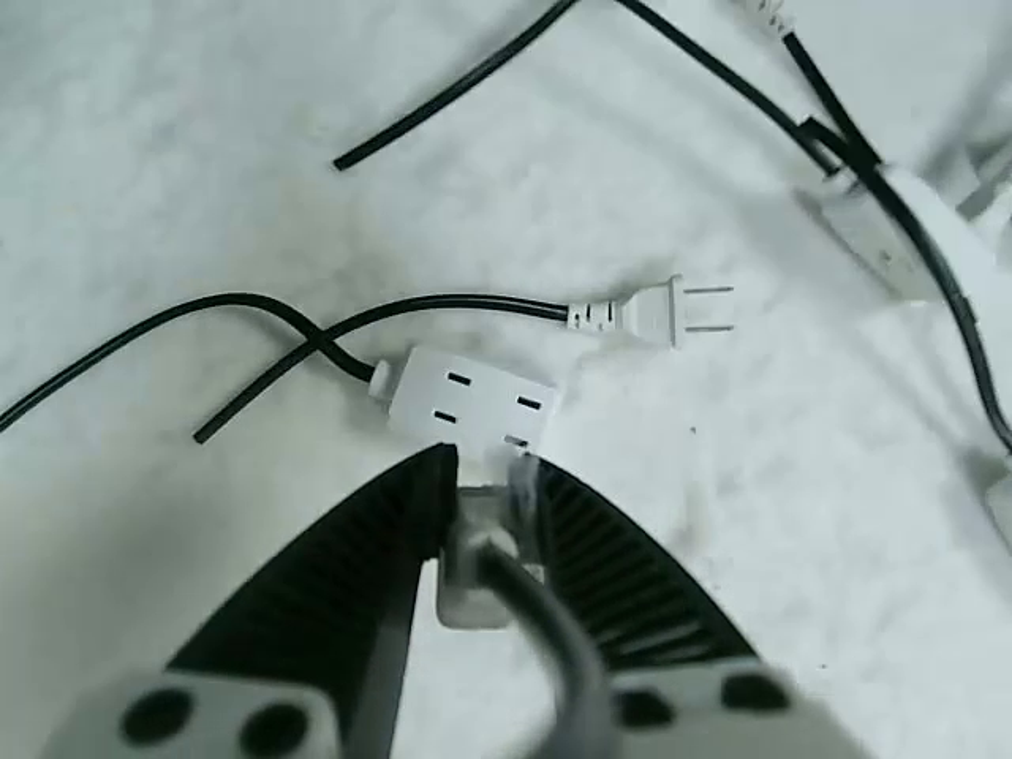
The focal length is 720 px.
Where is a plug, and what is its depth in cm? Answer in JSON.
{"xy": [666, 312], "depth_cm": 23.4}
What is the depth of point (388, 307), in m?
0.236
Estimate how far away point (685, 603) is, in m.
0.094
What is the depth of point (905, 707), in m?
0.221
